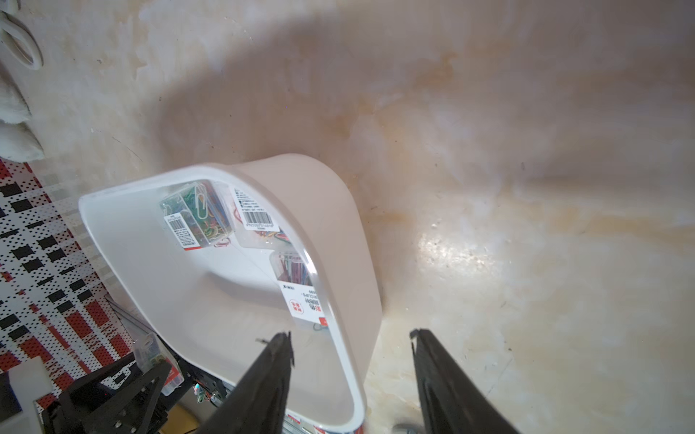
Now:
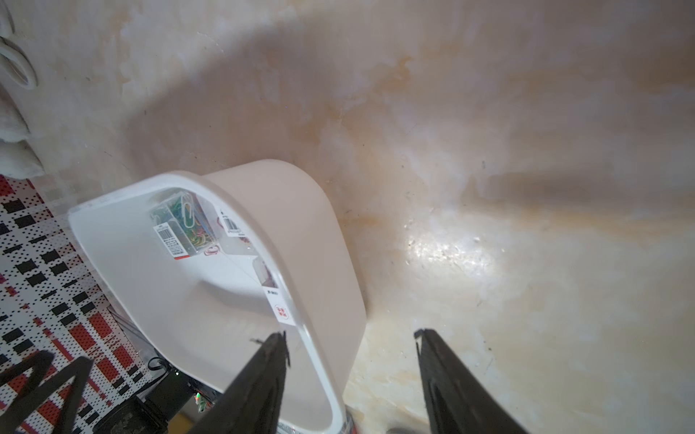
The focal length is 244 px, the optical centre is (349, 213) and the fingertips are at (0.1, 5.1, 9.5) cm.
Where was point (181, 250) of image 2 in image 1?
[193, 241]
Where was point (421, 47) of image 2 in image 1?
[468, 45]
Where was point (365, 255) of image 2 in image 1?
[387, 252]
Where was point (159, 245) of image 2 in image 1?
[169, 235]
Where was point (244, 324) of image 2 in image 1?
[253, 318]
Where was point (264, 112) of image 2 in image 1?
[291, 104]
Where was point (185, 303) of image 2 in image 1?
[193, 294]
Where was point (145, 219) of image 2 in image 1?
[156, 209]
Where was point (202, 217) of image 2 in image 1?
[216, 209]
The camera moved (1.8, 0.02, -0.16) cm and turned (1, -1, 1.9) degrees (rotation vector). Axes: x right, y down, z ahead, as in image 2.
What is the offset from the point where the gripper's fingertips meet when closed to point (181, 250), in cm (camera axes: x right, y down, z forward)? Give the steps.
Match in image 1: (193, 241)
Lens distortion: small
Corrected for the turn = (193, 241) rotated by (-1, 1, -1.9) degrees = (200, 250)
Disparity in x = 200 - 181 = 19 px
Pixels from centre = 200 - 349 = -149 px
Depth = (focal length * move right - pixels from centre * move ahead) / disparity = (244 * 1.8 - (-149) * (-0.16)) / 19 = (439.2 - 23.84) / 19 = 415.36 / 19 = 21.9 cm
Right of the camera: about -15.2 cm
Down from the camera: about 3.1 cm
Offset = (right, down, depth) - fingertips = (-15.2, 3.1, 21.9) - (0.1, 5.1, 9.5) = (-15.3, -2.0, 12.4) cm
Between the fingers? no
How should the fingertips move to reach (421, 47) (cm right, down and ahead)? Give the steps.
Match in image 1: (468, 45)
Lens distortion: small
Corrected for the turn = (468, 45) rotated by (-1, 1, -1.9) degrees = (466, 46)
Disparity in x = 466 - 421 = 45 px
Pixels from centre = 466 - 349 = 117 px
Depth = (focal length * move right - pixels from centre * move ahead) / disparity = (244 * 1.8 - 117 * (-0.16)) / 45 = (439.2 - (-18.72)) / 45 = 457.92 / 45 = 10.2 cm
Right of the camera: about 3.0 cm
Down from the camera: about -6.5 cm
Offset = (right, down, depth) - fingertips = (3.0, -6.5, 10.2) - (0.1, 5.1, 9.5) = (2.9, -11.6, 0.7) cm
Between the fingers? no
